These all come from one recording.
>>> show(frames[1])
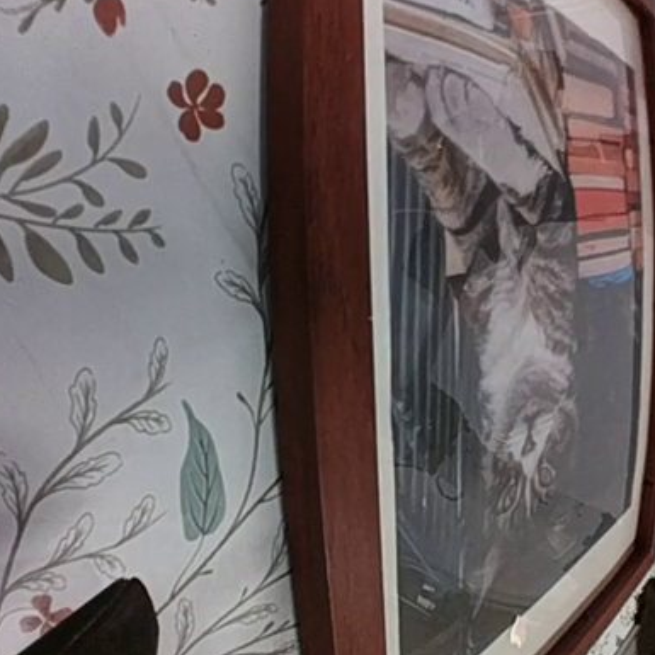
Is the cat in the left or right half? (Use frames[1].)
right
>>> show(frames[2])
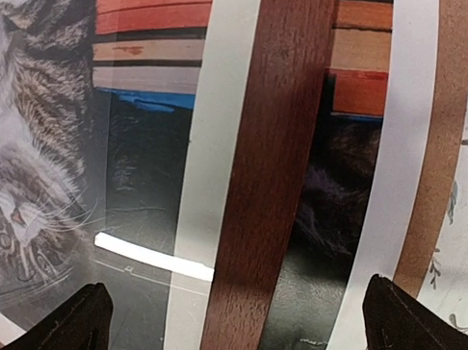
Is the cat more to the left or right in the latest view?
left
